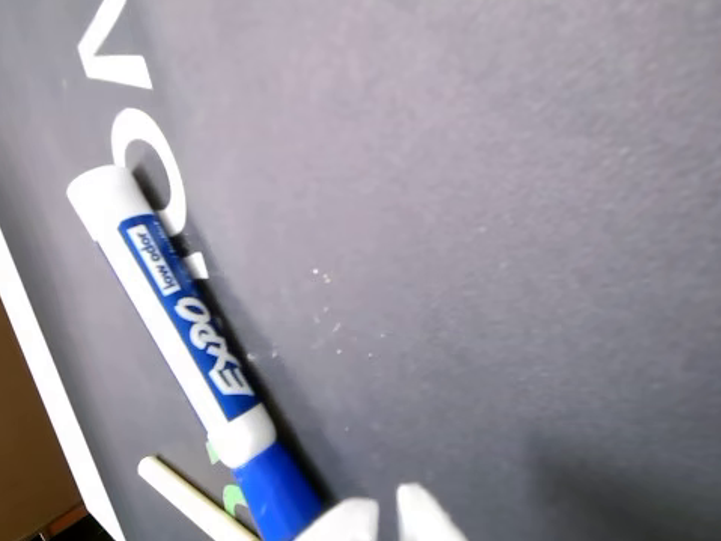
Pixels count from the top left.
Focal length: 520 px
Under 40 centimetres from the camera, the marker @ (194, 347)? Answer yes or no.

Yes.

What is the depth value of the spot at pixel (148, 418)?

23.4 centimetres.

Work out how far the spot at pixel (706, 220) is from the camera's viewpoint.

I'd say 6.2 centimetres.

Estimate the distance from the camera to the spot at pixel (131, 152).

Looks like 15.6 centimetres.

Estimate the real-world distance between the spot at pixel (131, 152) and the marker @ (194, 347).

It comes to 6.1 centimetres.

